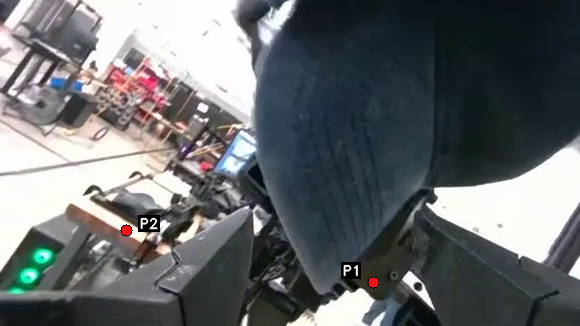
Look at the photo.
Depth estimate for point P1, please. roughly 0.22 m
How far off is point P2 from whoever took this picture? roughly 1.37 m
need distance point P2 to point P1 roughly 1.36 m
